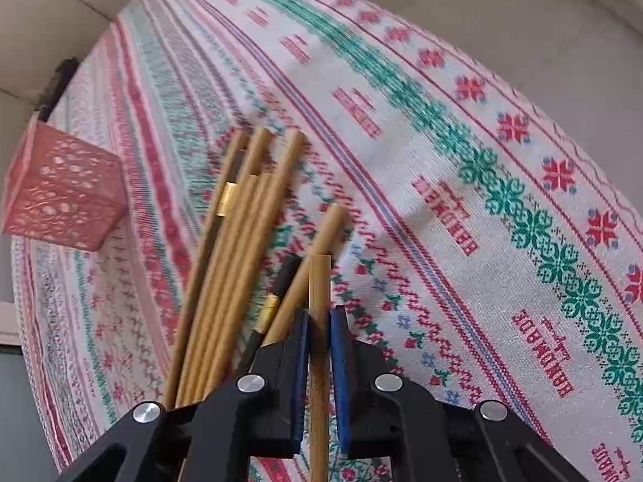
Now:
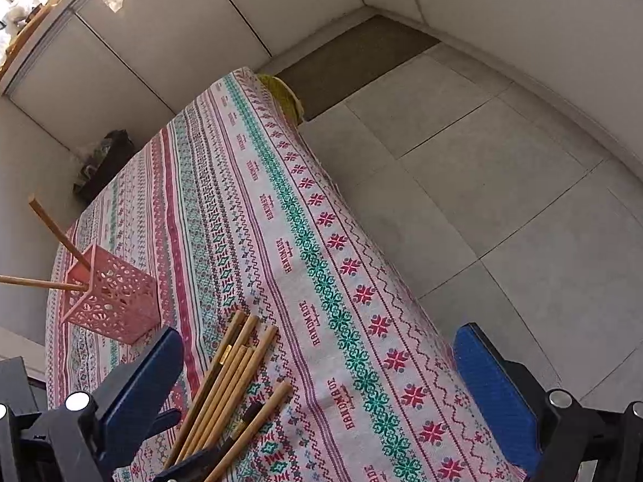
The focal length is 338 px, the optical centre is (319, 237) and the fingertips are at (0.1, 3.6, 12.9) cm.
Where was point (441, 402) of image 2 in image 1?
[596, 180]
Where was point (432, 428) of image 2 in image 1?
[600, 221]
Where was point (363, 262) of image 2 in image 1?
[413, 29]
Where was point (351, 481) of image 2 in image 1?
[494, 350]
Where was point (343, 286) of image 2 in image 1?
[396, 54]
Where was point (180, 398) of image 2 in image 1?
[168, 295]
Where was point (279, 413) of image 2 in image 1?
[335, 262]
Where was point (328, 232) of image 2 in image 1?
[353, 11]
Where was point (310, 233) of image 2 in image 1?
[327, 18]
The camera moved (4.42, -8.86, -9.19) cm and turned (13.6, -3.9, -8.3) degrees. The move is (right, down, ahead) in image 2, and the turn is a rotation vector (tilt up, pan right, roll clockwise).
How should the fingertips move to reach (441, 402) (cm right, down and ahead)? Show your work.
In image 1: (596, 180)
Lens distortion: too large to triangulate
Depth by eye ≈ 18.9 cm
Right of the camera ≈ 7.9 cm
Down from the camera ≈ 10.6 cm
Offset = (right, down, depth) - fingertips = (7.9, 10.6, 18.9) - (0.1, 3.6, 12.9) = (7.8, 7.0, 6.0) cm
Is that point where the fingertips would close? no
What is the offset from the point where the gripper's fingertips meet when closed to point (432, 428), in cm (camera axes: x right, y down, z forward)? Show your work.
In image 1: (600, 221)
Lens distortion: too large to triangulate
Depth by eye ≈ 18.1 cm
Right of the camera ≈ 7.2 cm
Down from the camera ≈ 12.1 cm
Offset = (right, down, depth) - fingertips = (7.2, 12.1, 18.1) - (0.1, 3.6, 12.9) = (7.1, 8.5, 5.2) cm
Is that point where the fingertips would close? no
